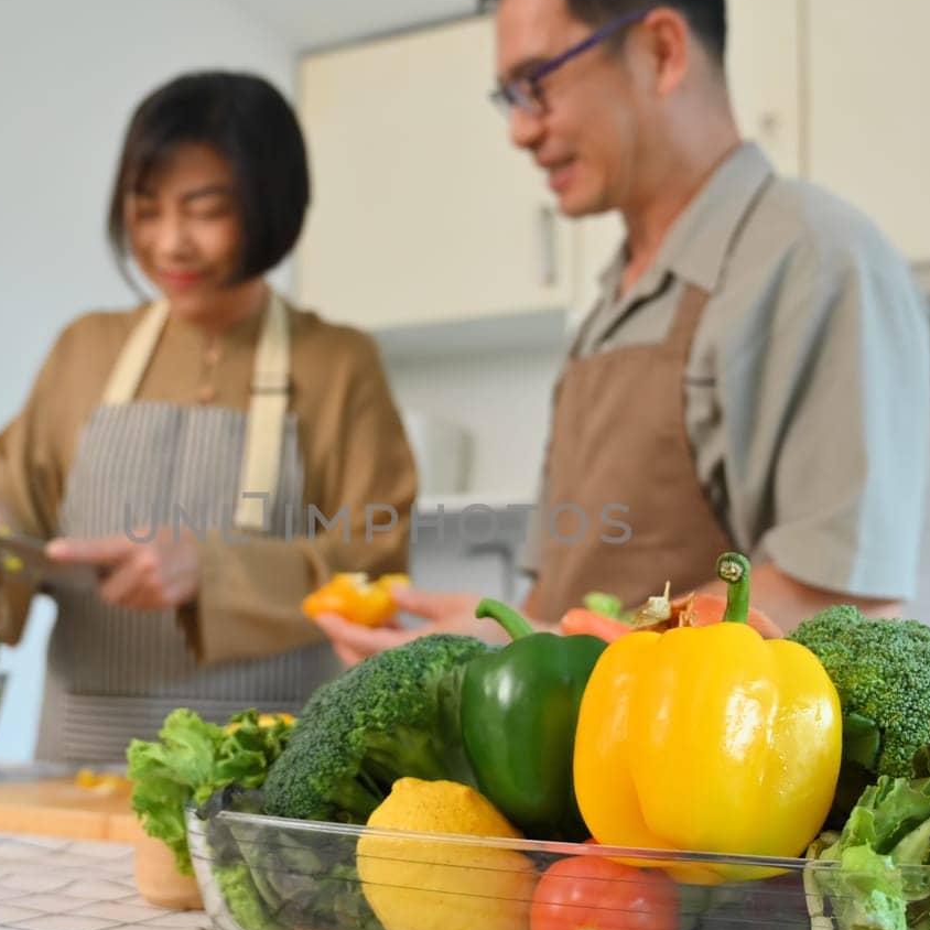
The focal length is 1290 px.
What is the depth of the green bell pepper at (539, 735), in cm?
50.2
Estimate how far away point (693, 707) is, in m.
0.431
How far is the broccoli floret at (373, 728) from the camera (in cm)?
53.6
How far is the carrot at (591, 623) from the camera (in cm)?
57.4
